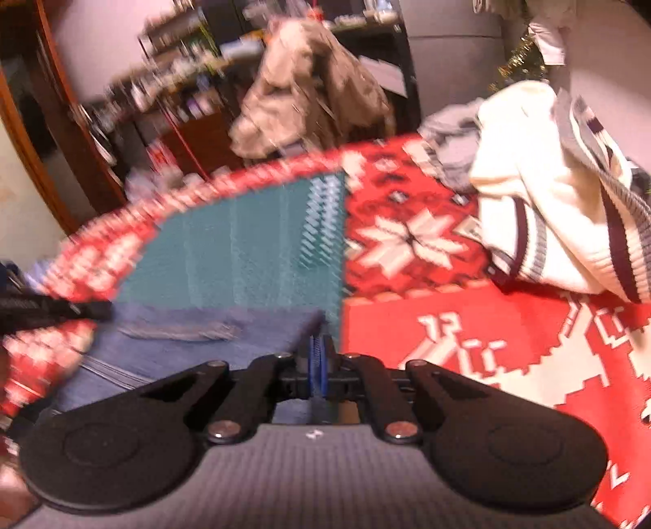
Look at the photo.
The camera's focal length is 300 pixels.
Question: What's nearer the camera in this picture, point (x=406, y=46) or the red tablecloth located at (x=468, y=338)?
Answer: the red tablecloth located at (x=468, y=338)

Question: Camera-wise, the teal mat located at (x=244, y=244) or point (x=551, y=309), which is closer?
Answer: point (x=551, y=309)

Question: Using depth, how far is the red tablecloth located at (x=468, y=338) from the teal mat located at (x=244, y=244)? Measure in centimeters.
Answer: ~23.8 centimetres

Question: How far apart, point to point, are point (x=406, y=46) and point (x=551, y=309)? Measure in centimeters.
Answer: ~142.2 centimetres

